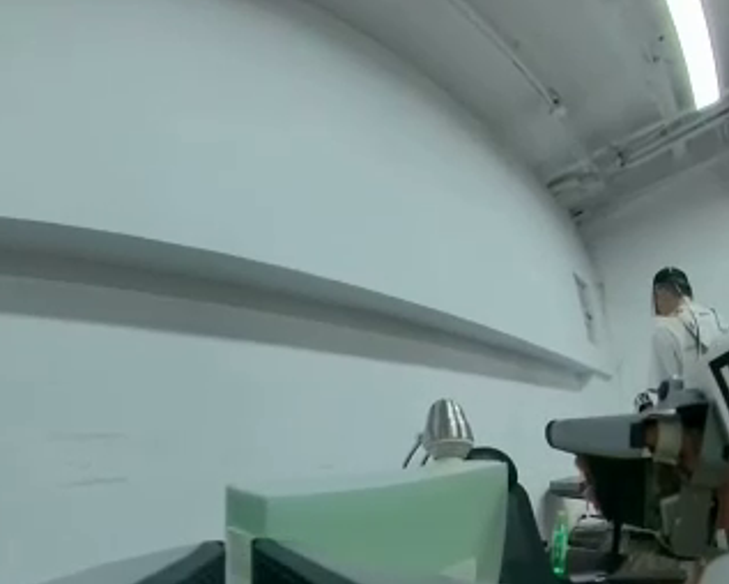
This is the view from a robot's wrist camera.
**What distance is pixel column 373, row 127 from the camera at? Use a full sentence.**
The camera is separated from pixel column 373, row 127 by 140.7 cm.

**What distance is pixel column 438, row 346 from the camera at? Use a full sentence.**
The camera is separated from pixel column 438, row 346 by 144.9 cm.

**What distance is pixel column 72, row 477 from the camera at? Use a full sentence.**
The camera is separated from pixel column 72, row 477 by 45.6 cm.

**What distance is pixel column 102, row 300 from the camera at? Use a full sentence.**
The camera is separated from pixel column 102, row 300 by 63.8 cm.

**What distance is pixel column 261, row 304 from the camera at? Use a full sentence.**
The camera is separated from pixel column 261, row 304 by 93.5 cm.

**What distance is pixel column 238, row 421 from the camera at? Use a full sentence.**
The camera is separated from pixel column 238, row 421 by 76.9 cm.

